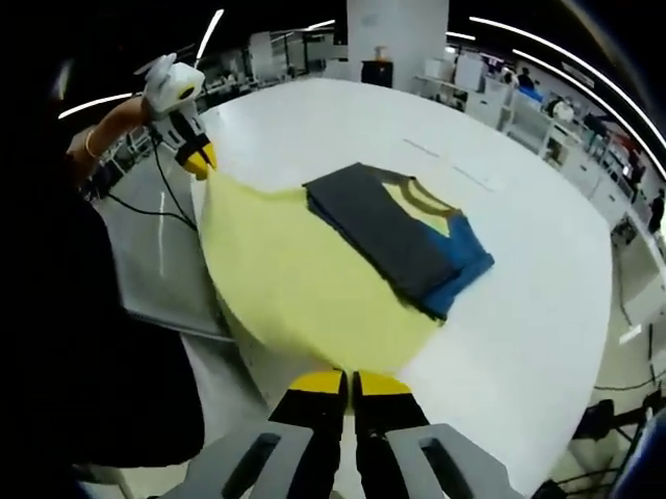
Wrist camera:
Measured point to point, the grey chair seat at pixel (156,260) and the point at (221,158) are 0.447 meters apart.
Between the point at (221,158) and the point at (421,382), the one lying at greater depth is the point at (221,158).
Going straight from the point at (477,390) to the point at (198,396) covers 0.331 meters.
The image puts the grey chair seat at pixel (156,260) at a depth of 0.239 meters.
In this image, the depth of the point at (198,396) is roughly 0.182 meters.
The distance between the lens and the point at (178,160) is 0.213 meters.
